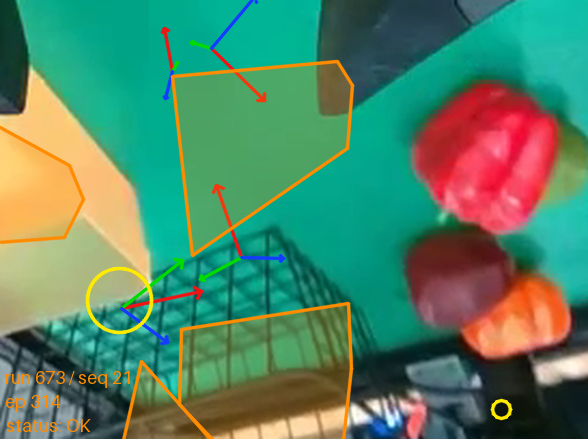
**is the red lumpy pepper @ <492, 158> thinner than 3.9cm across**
no

